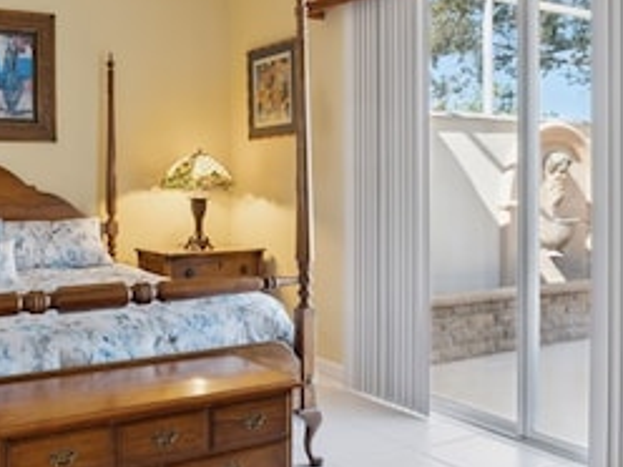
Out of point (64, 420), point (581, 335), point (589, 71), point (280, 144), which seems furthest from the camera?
point (280, 144)

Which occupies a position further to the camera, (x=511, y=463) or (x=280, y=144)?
(x=280, y=144)

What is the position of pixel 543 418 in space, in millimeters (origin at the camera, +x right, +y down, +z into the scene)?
(1062, 857, 3748)

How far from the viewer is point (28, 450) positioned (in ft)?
6.88

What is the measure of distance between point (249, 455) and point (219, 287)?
772 mm

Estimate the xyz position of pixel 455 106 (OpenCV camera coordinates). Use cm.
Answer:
(76, -70, 417)

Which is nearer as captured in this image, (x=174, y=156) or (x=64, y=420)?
(x=64, y=420)

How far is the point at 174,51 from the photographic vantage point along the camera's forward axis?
16.7 feet

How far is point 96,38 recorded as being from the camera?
15.6 feet

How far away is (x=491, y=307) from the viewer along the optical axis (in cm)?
460

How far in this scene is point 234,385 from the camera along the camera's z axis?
99.5 inches

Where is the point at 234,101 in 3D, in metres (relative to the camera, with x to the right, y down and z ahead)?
(-0.57, -0.96, 5.28)

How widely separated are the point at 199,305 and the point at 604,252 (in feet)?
5.28

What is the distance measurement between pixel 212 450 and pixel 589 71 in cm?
221

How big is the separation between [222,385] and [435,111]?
88.2 inches

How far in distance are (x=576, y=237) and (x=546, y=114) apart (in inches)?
23.1

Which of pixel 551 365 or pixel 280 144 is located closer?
pixel 551 365

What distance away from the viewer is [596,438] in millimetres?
3209

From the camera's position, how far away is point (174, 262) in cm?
441

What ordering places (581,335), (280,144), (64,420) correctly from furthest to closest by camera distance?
1. (280,144)
2. (581,335)
3. (64,420)

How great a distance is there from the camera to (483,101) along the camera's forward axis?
410cm

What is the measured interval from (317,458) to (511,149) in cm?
200

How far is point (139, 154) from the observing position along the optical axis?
4943 millimetres
